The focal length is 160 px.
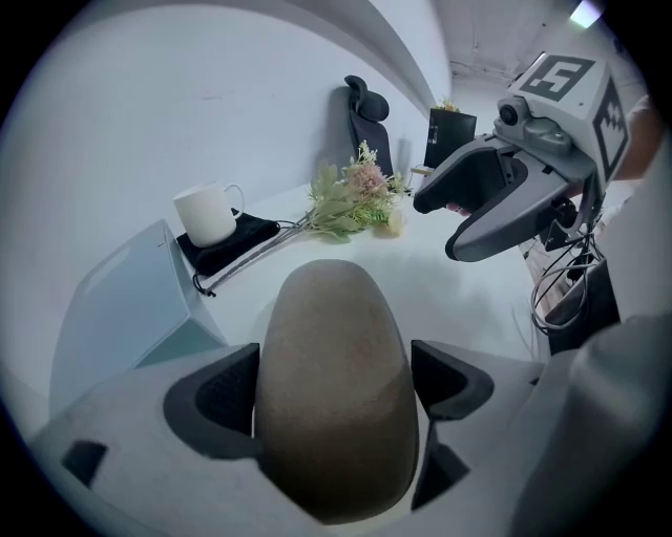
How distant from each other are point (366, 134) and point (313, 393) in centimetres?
81.4

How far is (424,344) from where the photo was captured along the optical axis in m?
0.08

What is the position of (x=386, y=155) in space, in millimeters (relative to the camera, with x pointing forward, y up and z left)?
(743, 614, -271)

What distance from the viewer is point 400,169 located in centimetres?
128.7

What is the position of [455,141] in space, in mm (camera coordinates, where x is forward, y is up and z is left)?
(848, 969, -899)

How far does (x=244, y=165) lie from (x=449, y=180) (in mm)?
458

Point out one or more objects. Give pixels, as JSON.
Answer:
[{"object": "matte brown oval case", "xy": [331, 315]}]

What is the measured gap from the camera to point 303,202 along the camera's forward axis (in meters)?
0.38

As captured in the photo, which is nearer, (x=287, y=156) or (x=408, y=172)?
(x=287, y=156)

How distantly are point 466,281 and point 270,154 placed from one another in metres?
0.55

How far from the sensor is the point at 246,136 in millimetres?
309

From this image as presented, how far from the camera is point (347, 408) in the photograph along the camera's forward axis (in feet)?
0.16

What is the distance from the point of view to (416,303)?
139mm

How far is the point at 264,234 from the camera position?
237 millimetres

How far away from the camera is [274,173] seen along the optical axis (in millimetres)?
425

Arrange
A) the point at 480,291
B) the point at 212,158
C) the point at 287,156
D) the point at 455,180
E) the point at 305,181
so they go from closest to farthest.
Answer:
the point at 455,180 < the point at 480,291 < the point at 212,158 < the point at 287,156 < the point at 305,181

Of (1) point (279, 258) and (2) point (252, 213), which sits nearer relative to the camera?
(1) point (279, 258)

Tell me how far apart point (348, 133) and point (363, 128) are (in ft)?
0.31
